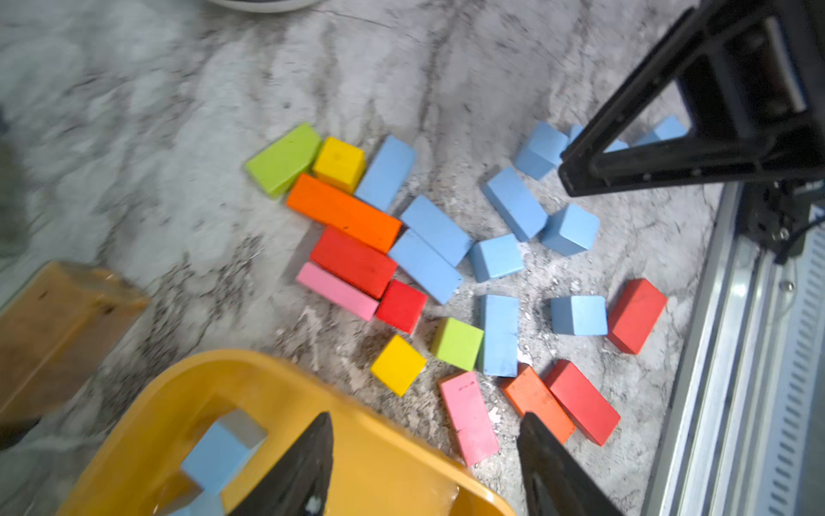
Is pulling the yellow wooden cube at (399, 362) to the right in the photo a way to move it away from the matte blue cube at (571, 230)?
1. no 2. yes
=> 1
Loading items starting from the right side of the image, is the matte blue cube at (571, 230) loaded after or before the yellow wooden cube at (399, 362)?
1. before 2. after
=> 1
In top-left-origin pixel coordinates, is the y of the yellow wooden cube at (399, 362) minus the y of the matte blue cube at (571, 230) negative or positive?
1. positive 2. negative
=> 1
